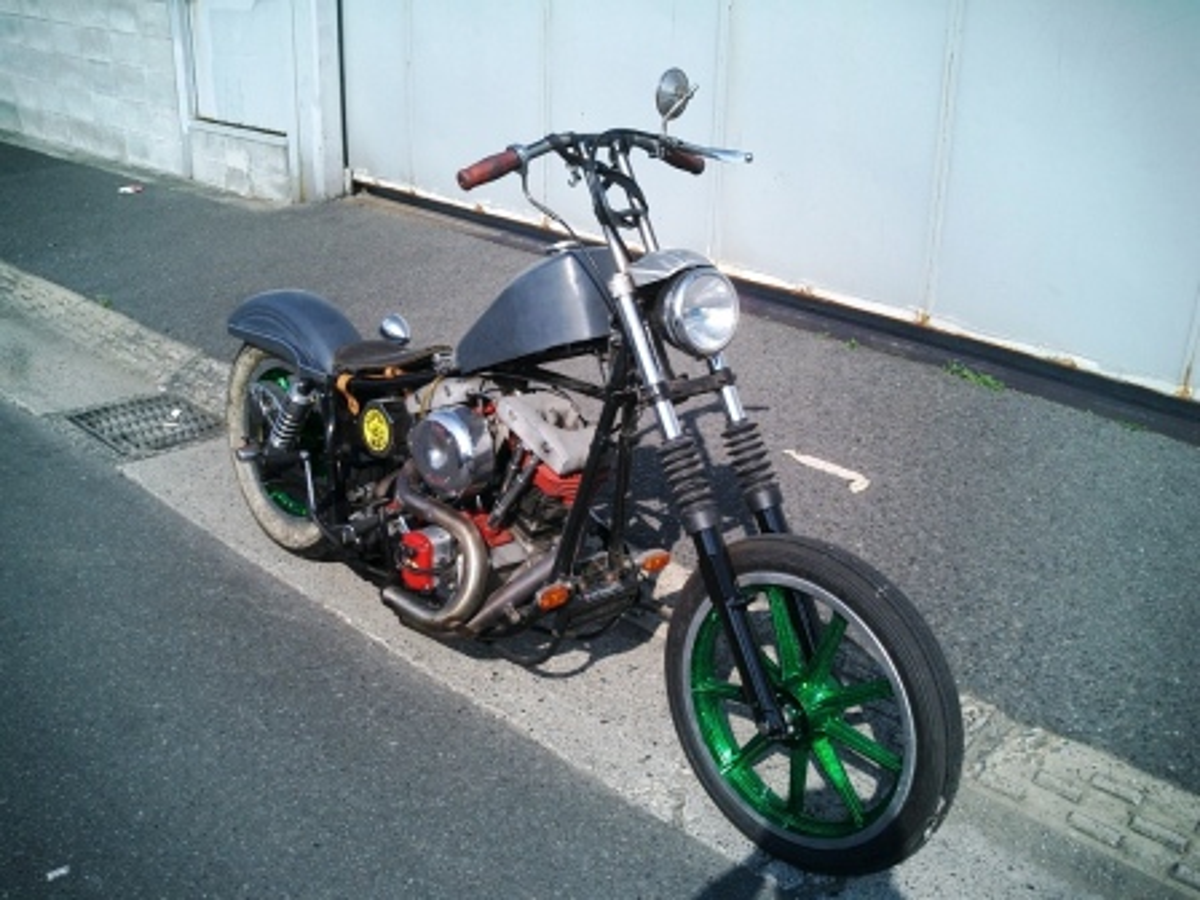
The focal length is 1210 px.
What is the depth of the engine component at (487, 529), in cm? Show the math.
Edges: (480, 512), (500, 546)
Real span ≈ 8.9 cm
Apparent span = √((500 - 480)² + (546 - 512)²) = 39 px
Depth = focal length × real span / apparent span = 1210 × 8.9 / 39 = 276.1 cm
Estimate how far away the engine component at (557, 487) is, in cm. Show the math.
Edges: (533, 476), (577, 490)
Real span ≈ 9.8 cm
Apparent span = √((577 - 533)² + (490 - 476)²) = 46 px
Depth = focal length × real span / apparent span = 1210 × 9.8 / 46 = 257.8 cm
